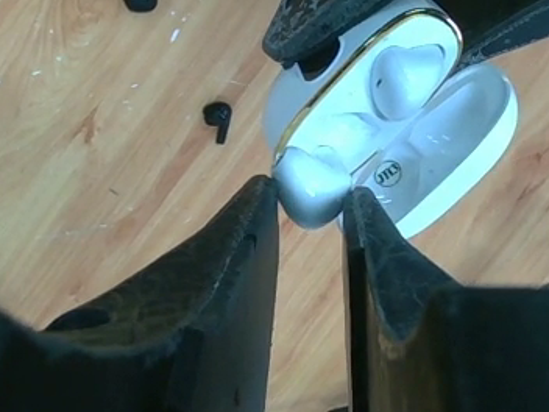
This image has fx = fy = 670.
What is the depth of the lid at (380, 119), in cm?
15.2
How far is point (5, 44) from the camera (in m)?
0.35
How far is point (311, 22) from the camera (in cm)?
15.4
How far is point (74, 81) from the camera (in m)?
0.38
